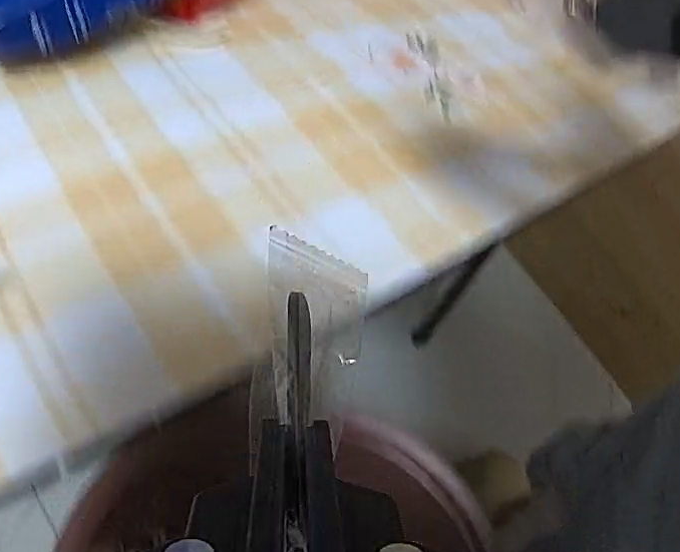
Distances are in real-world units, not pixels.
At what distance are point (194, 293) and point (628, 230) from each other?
783mm

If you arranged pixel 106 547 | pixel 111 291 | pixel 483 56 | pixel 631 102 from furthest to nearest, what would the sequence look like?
1. pixel 631 102
2. pixel 483 56
3. pixel 106 547
4. pixel 111 291

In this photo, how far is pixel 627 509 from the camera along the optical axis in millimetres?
361

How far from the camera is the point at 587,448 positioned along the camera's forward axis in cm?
45.3

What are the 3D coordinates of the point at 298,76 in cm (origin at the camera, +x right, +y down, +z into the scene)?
(-1.9, -9.6, 28.5)

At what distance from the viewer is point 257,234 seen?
220 mm

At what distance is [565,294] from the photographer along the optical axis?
3.113 ft

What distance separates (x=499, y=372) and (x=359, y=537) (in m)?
0.82

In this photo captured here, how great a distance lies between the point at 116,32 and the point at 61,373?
0.581ft

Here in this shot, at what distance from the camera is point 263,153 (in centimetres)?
24.5

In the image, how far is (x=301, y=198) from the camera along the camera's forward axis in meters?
0.24

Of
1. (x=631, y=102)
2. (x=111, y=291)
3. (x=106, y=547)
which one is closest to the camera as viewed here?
(x=111, y=291)

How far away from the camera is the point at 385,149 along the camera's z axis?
0.27 metres

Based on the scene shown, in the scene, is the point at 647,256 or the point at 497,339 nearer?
the point at 647,256

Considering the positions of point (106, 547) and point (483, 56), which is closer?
point (106, 547)

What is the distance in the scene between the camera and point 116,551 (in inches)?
12.75

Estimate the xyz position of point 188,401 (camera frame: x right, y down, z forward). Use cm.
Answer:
(-4.5, 3.7, 17.7)

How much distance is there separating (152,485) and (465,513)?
189mm

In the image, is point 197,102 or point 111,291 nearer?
point 111,291

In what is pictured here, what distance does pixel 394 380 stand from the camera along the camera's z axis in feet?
2.64

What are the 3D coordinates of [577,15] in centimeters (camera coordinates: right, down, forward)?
(5.8, -6.2, 13.2)

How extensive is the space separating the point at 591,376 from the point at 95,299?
2.926 feet

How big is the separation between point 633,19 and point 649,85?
38.2 centimetres
